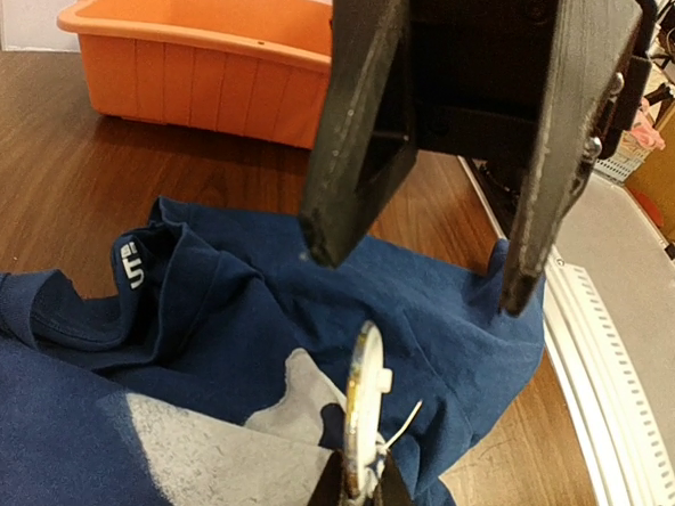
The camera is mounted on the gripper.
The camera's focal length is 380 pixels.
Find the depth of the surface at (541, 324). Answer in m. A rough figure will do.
approx. 0.24 m
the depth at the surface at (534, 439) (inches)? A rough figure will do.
approx. 9 in
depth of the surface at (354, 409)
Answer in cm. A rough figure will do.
approx. 7 cm
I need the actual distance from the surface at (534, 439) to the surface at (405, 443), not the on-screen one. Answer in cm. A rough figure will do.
approx. 13 cm
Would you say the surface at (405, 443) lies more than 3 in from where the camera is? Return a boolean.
true
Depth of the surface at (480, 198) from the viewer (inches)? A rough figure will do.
approx. 16 in
